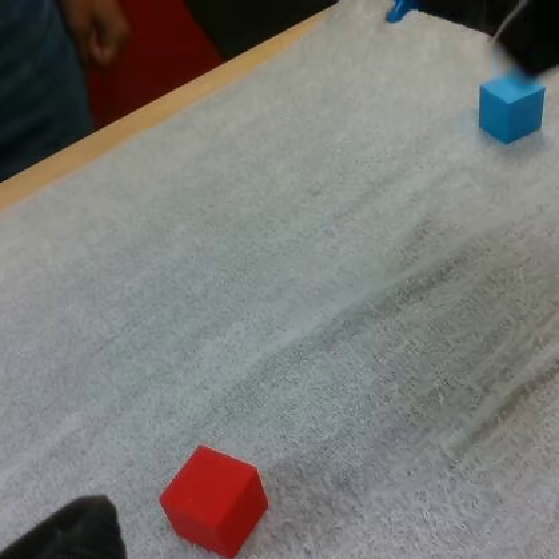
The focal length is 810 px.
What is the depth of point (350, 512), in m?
0.468
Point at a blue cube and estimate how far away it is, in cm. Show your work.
Pixel: (511, 108)
Edges: (478, 107), (543, 111)
Size in pixels = √((543 - 478)² + (111 - 107)²) = 65 px
Physical size ≈ 5.6 cm
Depth = focal length · physical size / size in pixels = 810 · 5.6 / 65 = 69.8 cm
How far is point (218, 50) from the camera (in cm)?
118.8
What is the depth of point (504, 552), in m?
0.445
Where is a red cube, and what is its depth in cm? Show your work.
Pixel: (215, 500)
Edges: (189, 540), (241, 460)
Size in pixels = √((241 - 189)² + (540 - 460)²) = 95 px
Physical size ≈ 5.4 cm
Depth = focal length · physical size / size in pixels = 810 · 5.4 / 95 = 46.0 cm
